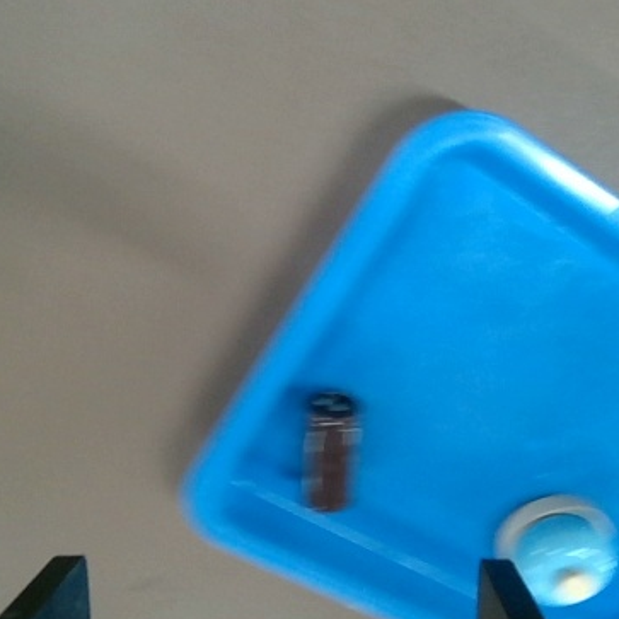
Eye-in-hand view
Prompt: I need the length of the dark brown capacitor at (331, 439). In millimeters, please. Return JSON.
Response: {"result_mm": 63}

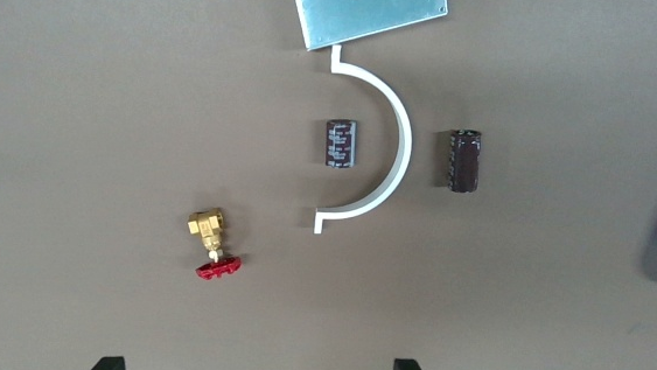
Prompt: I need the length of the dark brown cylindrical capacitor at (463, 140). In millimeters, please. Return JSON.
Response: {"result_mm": 64}

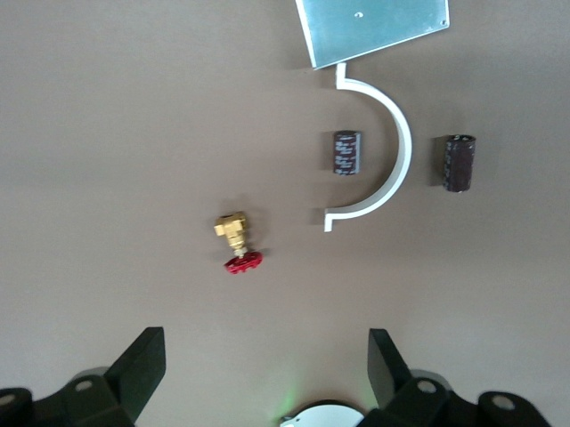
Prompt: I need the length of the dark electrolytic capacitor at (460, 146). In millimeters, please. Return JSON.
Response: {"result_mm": 66}

